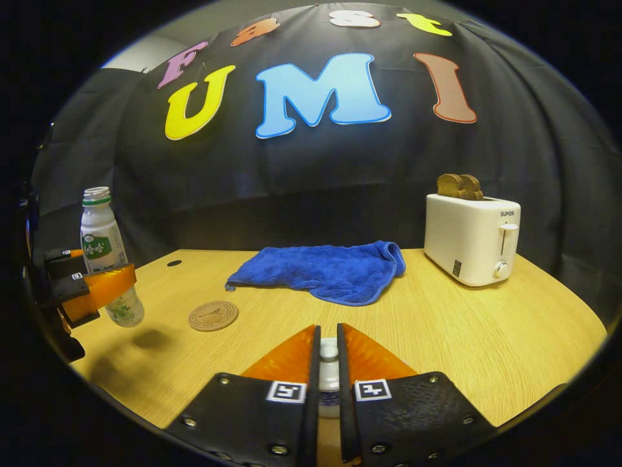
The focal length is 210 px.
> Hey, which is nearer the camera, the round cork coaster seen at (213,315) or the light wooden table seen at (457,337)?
the light wooden table
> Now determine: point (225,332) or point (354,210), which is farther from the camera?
point (354,210)
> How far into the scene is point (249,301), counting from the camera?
approx. 334 mm
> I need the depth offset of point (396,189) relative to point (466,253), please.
approx. 229 mm
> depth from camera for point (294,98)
approx. 475 mm
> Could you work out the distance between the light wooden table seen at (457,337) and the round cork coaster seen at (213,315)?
approx. 346 mm
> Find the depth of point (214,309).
approx. 296 mm
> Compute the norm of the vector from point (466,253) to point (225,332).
approx. 395 mm
